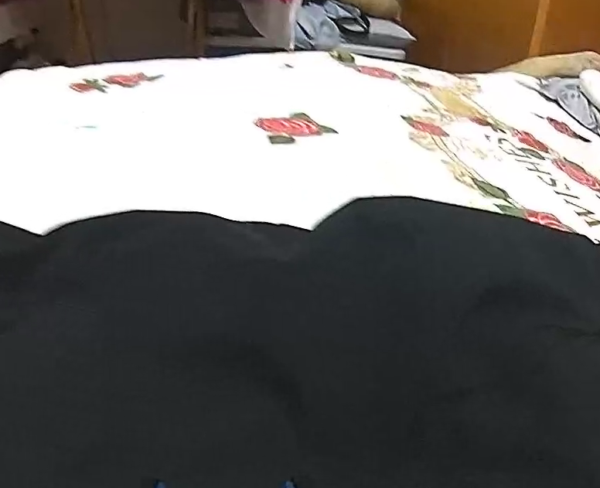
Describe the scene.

A large piece of black fabric fills the front of the view, lying on a white sheet printed with red roses and green leaves. Behind it are some piled cloth items and brown wooden furniture.

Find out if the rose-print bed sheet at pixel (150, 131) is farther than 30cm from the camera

Yep

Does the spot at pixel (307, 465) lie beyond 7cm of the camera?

Yep

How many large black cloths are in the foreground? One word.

One

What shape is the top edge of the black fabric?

It is wavy, with rounded humps and dips.

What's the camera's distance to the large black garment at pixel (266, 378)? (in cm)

About 16.5cm

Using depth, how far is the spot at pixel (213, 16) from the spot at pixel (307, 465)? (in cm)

About 148.1cm

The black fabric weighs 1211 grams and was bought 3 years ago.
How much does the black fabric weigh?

The black fabric weighs 1211 grams.

